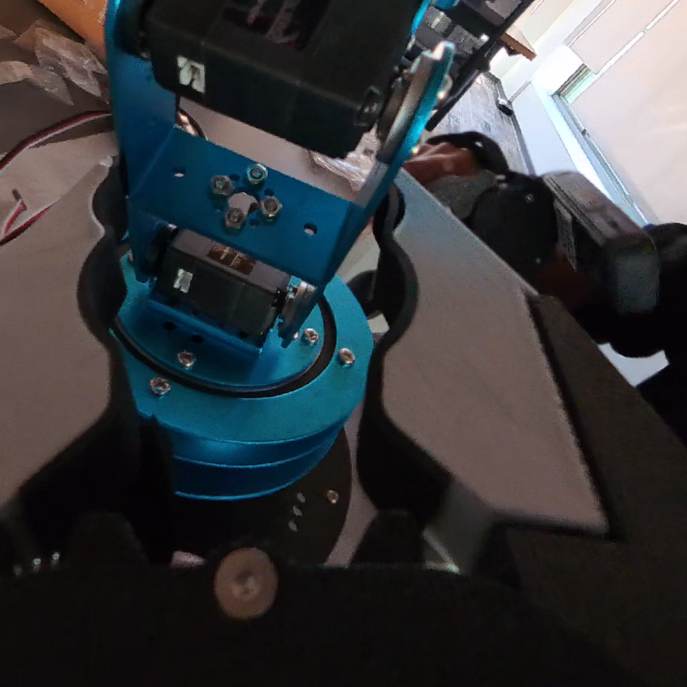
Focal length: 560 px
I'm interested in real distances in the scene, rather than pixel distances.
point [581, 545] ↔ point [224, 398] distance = 11.9cm
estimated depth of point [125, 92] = 9.7cm
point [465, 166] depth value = 35.2cm
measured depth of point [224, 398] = 17.2cm
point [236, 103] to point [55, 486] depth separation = 2.2cm
